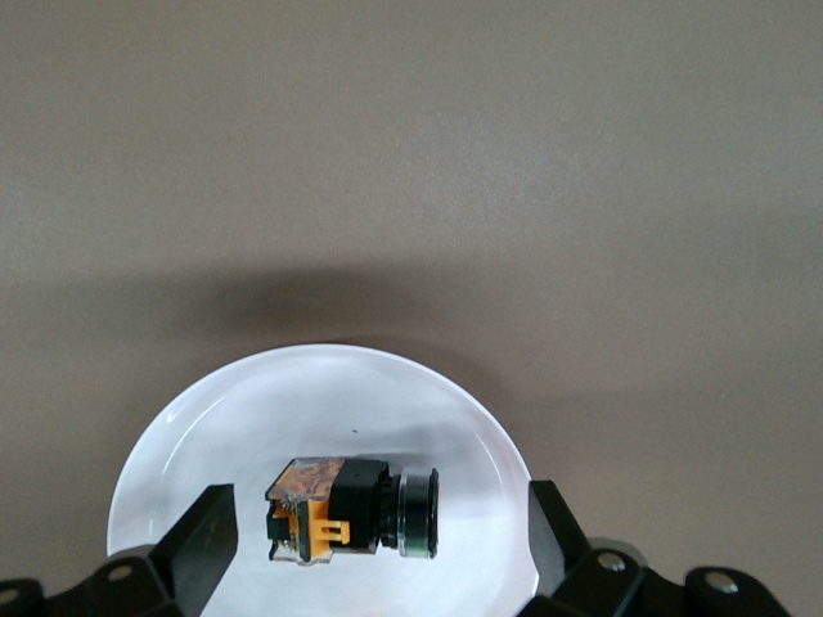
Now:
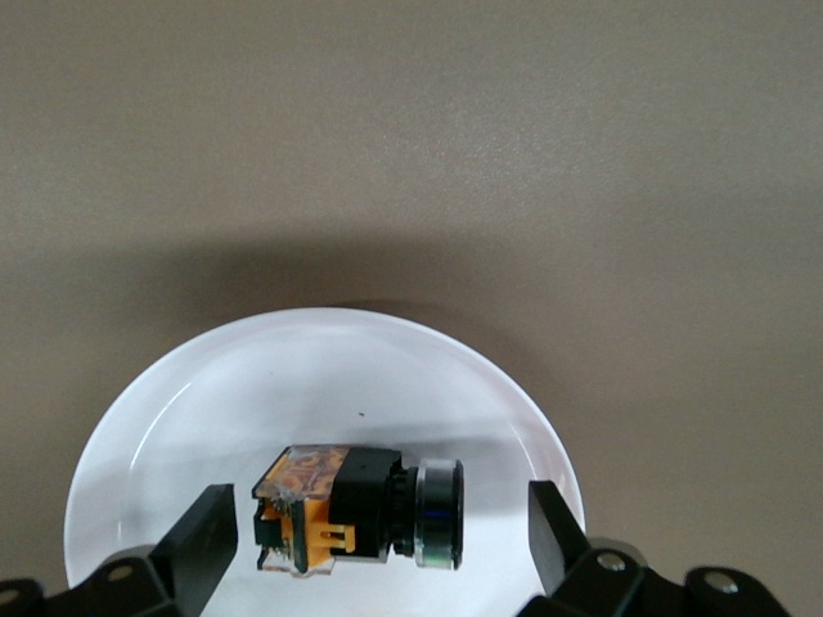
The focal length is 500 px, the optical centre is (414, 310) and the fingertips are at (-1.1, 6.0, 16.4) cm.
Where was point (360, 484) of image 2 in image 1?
[354, 489]
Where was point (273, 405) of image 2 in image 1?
[281, 424]
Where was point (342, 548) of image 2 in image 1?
[339, 540]
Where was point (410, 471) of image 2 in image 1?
[395, 477]
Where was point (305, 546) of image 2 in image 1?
[308, 540]
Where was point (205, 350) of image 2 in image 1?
[223, 378]
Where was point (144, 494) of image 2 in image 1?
[173, 498]
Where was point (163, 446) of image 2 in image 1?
[189, 459]
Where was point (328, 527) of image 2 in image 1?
[327, 523]
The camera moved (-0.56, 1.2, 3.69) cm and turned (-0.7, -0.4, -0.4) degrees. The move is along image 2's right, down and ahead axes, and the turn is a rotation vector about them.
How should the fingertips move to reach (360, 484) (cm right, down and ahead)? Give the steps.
Match in image 1: (354, 489)
Lens distortion: small
With the camera's turn undone = (354, 489) rotated by (0.7, 0.4, 0.4) degrees = (357, 482)
Disparity in x = 357 - 360 = -3 px, too small to triangulate
Depth ≈ 16.0 cm
Right of the camera = (x - centre x) × depth / focal length = (360 - 414) × 16.0 / 500 = -1.7 cm
Down from the camera = (y - centre y) × depth / focal length = (484 - 310) × 16.0 / 500 = 5.6 cm
From the fingertips = (right, down, depth) - fingertips = (-1.7, 5.6, 16.0) - (-1.1, 6.0, 16.4) = (-0.6, -0.4, -0.4) cm
Is that point where the fingertips would close? yes
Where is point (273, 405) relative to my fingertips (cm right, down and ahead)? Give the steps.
Match in image 1: (281, 424)
Lens distortion: small
With the camera's turn undone = (281, 424) rotated by (0.7, 0.4, 0.4) degrees = (284, 416)
Disparity in x = 284 - 273 = 11 px
Pixels from centre = 284 - 414 = -130 px
Depth = (focal length × move right - pixels from centre × move ahead) / disparity = (500 × (-0.56) - (-130) × 3.69) / 11 = (-280 - (-479.7)) / 11 = 199.7 / 11 = 18.2 cm
Right of the camera = (x - centre x) × depth / focal length = (273 - 414) × 18.2 / 500 = -5.1 cm
Down from the camera = (y - centre y) × depth / focal length = (405 - 310) × 18.2 / 500 = 3.5 cm
From the fingertips = (right, down, depth) - fingertips = (-5.1, 3.5, 18.2) - (-1.1, 6.0, 16.4) = (-4.0, -2.5, 1.8) cm
Is that point where the fingertips would close? no
